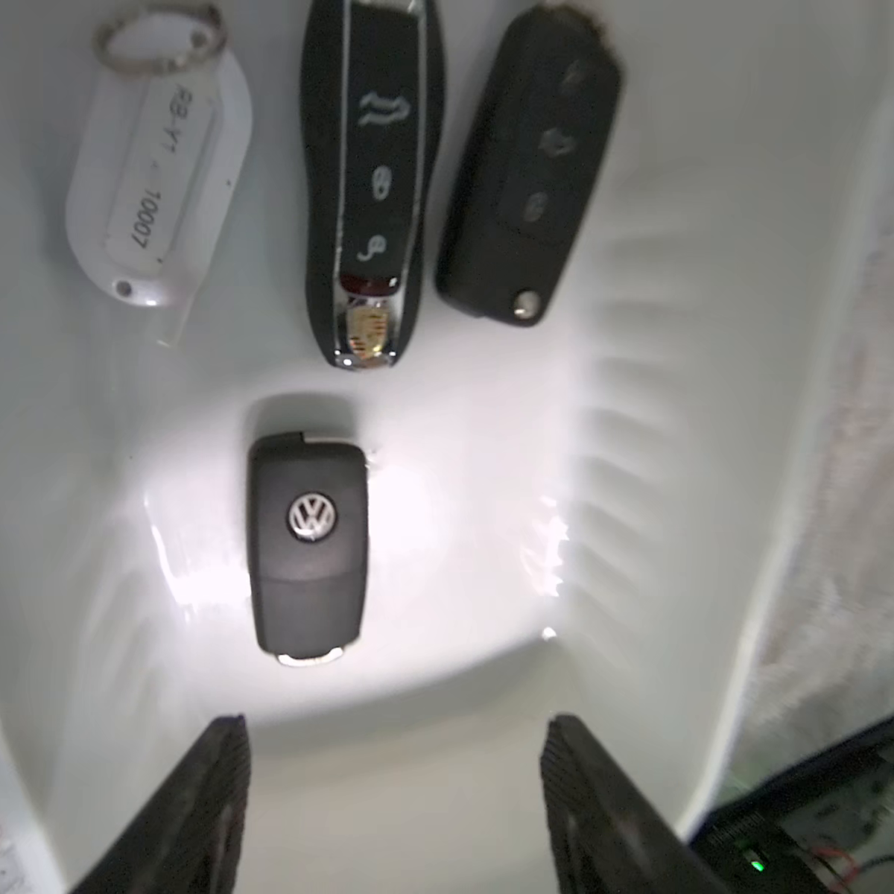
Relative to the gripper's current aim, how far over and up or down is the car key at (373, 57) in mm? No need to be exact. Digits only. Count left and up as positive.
+4, +110
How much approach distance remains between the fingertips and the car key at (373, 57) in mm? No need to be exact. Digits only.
66
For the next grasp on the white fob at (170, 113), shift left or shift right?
left
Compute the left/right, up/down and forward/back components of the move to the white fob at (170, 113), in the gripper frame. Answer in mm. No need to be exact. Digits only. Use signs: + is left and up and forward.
+51, +102, +73
